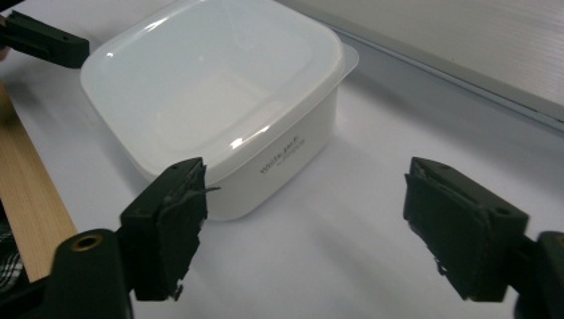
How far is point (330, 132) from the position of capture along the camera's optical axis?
0.181m

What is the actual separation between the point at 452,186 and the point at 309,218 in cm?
9.5

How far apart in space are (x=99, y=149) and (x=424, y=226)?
0.221 m

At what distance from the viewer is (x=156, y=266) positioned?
0.216 ft

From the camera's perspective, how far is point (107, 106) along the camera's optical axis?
14.6 cm

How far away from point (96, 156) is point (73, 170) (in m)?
0.018

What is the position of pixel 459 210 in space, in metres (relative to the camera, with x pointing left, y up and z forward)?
(-0.044, -0.013, 0.071)

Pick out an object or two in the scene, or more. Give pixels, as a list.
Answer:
- container [220,100]

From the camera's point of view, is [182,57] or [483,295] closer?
[483,295]

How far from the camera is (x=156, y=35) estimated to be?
166 mm

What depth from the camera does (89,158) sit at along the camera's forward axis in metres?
0.210

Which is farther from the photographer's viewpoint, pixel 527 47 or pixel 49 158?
pixel 49 158

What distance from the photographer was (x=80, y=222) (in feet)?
0.599

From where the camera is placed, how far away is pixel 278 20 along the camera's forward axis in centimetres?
15.6

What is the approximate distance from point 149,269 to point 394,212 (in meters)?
0.130

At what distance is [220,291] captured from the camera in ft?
0.491

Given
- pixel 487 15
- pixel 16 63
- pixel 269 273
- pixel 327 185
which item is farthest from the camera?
pixel 16 63

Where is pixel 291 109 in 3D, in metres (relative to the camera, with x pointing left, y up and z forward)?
(-0.005, 0.023, 0.132)
